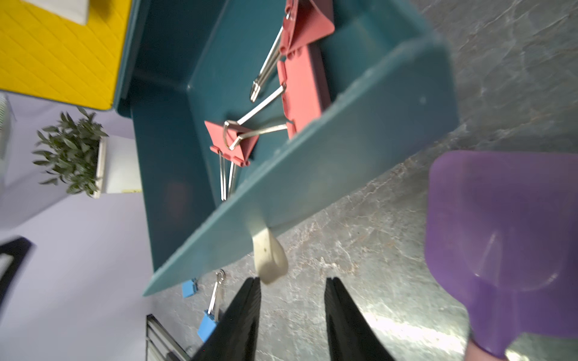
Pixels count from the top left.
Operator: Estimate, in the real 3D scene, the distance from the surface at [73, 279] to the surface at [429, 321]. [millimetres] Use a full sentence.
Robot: Measured in 3D, the distance from the surface at [73, 279] to the surface at [429, 321] is 759 millimeters.
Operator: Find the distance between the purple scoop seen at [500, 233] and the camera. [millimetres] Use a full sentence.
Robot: The purple scoop seen at [500, 233] appears at a camera distance of 107 millimeters.
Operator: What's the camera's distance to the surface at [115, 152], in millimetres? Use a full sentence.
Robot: The depth of the surface at [115, 152] is 487 millimeters.
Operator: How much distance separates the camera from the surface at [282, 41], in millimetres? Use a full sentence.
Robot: Judging by eye, the surface at [282, 41] is 105 millimeters from the camera.
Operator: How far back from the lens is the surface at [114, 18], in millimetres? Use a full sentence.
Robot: Along the camera's viewing axis, the surface at [114, 18] is 122 millimeters out.
